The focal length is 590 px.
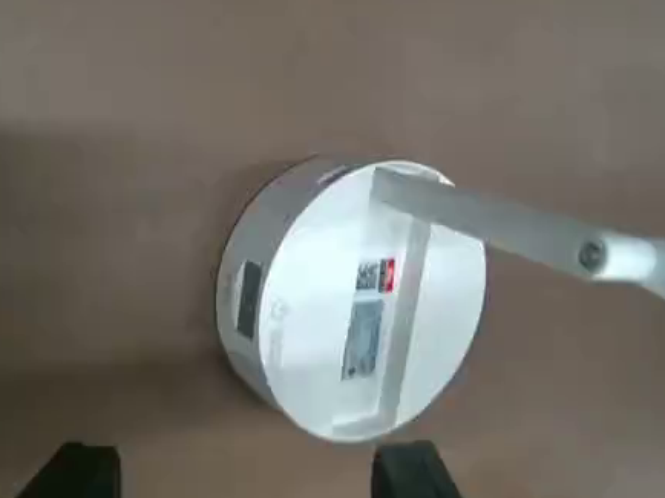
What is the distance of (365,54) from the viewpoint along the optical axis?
0.837 ft

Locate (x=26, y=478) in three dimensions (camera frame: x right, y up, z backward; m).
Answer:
(-0.111, -0.084, -0.204)

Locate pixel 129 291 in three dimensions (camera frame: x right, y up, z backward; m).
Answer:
(-0.075, -0.016, -0.214)

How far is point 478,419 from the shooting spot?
13.79 inches

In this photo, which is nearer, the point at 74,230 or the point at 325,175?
the point at 74,230

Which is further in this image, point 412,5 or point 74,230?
point 412,5

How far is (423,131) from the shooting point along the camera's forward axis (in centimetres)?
28.2

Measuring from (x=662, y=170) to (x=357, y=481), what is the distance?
0.948ft

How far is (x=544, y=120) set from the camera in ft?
1.085

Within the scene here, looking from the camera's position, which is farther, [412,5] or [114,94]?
[412,5]

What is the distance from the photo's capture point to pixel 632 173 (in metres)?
0.390

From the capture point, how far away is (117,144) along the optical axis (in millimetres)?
202

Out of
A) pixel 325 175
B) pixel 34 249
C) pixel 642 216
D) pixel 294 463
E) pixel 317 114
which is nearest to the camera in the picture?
pixel 34 249

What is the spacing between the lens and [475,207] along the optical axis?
185mm

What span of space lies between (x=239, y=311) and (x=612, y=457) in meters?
0.362

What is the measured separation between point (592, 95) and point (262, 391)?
0.256m

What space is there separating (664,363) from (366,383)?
0.321 metres

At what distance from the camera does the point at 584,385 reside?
1.344 feet

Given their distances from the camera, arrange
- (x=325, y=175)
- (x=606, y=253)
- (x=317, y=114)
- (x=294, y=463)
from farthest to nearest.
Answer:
(x=294, y=463)
(x=317, y=114)
(x=325, y=175)
(x=606, y=253)

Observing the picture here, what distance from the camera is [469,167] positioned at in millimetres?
304

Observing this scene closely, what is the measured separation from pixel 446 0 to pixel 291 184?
4.71 inches

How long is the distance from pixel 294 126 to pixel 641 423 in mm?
384

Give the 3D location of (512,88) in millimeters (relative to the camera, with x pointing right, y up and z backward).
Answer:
(91, 82, -311)
